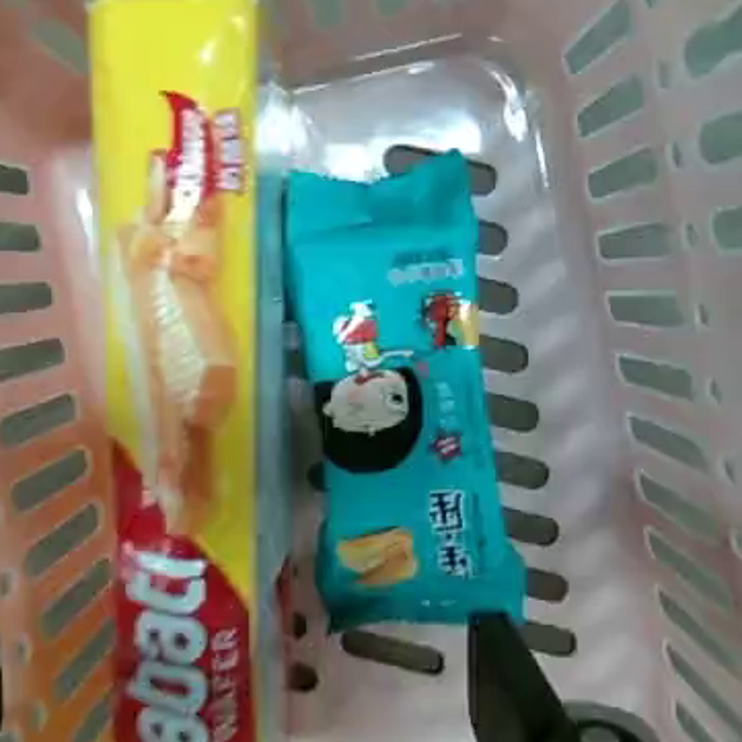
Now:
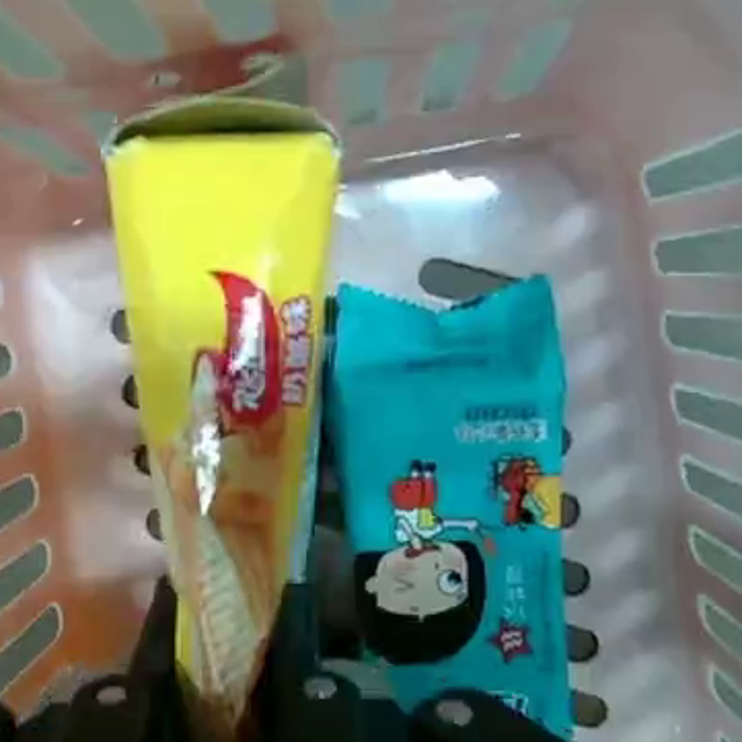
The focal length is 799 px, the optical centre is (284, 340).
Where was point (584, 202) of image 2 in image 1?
[520, 89]
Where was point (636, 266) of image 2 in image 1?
[564, 137]
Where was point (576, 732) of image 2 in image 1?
[533, 550]
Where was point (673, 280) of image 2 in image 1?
[590, 140]
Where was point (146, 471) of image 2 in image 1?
hidden
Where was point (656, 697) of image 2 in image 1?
[600, 515]
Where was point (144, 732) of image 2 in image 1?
on the gripper
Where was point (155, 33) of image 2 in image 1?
out of view
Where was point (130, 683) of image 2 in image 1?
on the gripper
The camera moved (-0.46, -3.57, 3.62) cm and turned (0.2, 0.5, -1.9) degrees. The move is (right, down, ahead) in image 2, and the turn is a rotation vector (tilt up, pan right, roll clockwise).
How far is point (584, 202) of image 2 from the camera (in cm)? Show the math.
Same point in image 1: (520, 89)
Lens distortion: small
Corrected for the turn = (520, 89) rotated by (-0.2, -0.5, 1.9) degrees = (520, 101)
Shift in y = 101 - 202 = -101 px
Pixels from centre = 101 - 340 = -239 px
Depth = (focal length × move down - pixels from centre × move ahead) / shift = (799 × (-3.57) - (-239) × 3.62) / (-101) = (-2852.43 - (-865.18)) / (-101) = -1987.25 / (-101) = 19.7 cm
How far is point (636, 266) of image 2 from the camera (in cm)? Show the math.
Same point in image 1: (564, 137)
Lens distortion: small
Corrected for the turn = (564, 137) rotated by (-0.2, -0.5, 1.9) degrees = (562, 150)
Shift in y = 150 - 266 = -116 px
Pixels from centre = 150 - 340 = -190 px
Depth = (focal length × move down - pixels from centre × move ahead) / shift = (799 × (-3.57) - (-190) × 3.62) / (-116) = (-2852.43 - (-687.8)) / (-116) = -2164.63 / (-116) = 18.7 cm
